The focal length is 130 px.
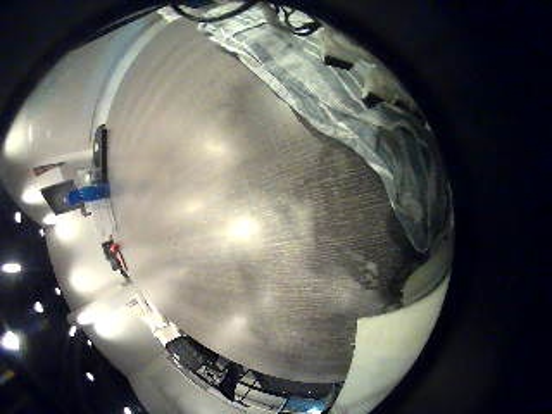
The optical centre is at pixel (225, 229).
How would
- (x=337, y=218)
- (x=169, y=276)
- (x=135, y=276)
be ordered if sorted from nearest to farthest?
(x=337, y=218) → (x=169, y=276) → (x=135, y=276)

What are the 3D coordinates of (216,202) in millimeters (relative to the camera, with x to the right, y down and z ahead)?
(-7, -25, 117)

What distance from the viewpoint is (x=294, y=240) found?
0.084 m

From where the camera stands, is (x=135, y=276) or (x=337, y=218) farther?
(x=135, y=276)

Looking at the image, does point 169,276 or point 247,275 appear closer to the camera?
point 247,275

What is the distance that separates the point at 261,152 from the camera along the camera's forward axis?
8.1 cm

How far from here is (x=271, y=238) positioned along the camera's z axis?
9.4 centimetres

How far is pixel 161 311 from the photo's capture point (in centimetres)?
41.4

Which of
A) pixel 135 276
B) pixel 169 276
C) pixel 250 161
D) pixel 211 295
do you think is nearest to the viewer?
pixel 250 161

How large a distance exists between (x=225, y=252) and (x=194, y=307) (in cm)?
15.8

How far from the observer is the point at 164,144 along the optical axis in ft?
0.463

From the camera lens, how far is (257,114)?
0.072m

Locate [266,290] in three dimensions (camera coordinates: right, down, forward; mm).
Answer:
(39, 57, 109)

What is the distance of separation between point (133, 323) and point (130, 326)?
0.172 meters

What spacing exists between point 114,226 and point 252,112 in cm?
71.9

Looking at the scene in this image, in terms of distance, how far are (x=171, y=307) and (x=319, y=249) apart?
0.369m

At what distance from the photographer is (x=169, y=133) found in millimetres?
131

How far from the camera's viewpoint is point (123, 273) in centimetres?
360.0

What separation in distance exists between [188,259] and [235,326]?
11.7 cm

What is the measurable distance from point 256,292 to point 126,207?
0.388 meters

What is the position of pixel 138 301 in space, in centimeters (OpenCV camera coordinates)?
(-186.8, 156.5, 226.7)

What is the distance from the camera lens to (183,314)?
0.858 ft
